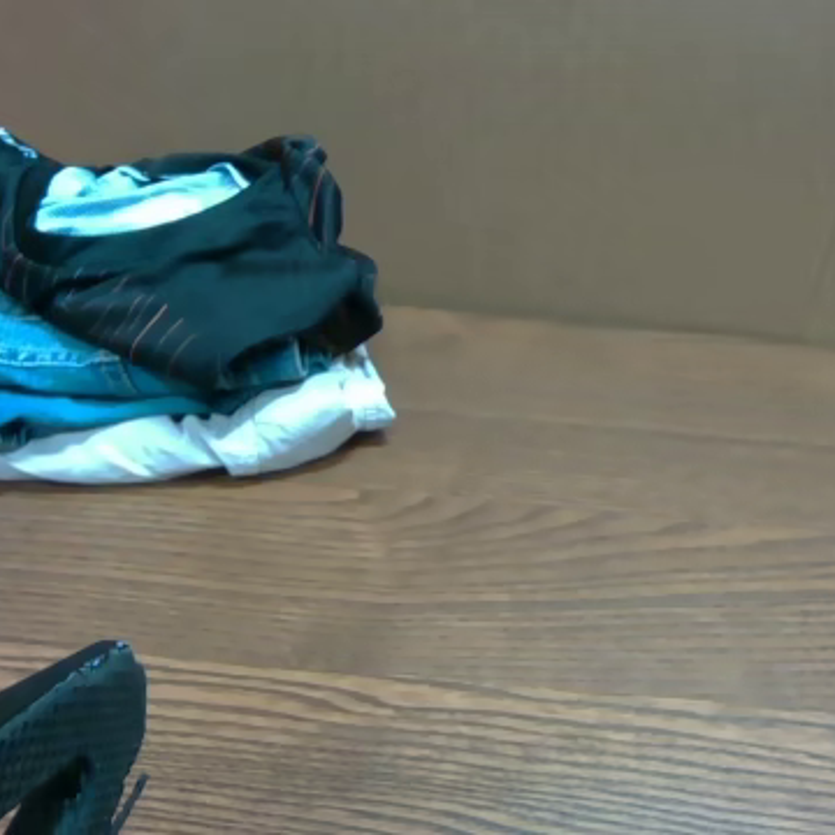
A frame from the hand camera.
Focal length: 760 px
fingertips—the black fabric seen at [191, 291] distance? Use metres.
Approximately 0.34 metres.

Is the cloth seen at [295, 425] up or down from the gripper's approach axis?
Down.

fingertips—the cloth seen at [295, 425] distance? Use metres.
Approximately 0.32 metres.

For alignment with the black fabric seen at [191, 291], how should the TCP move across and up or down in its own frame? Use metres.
Left 0.16 metres; down 0.04 metres.

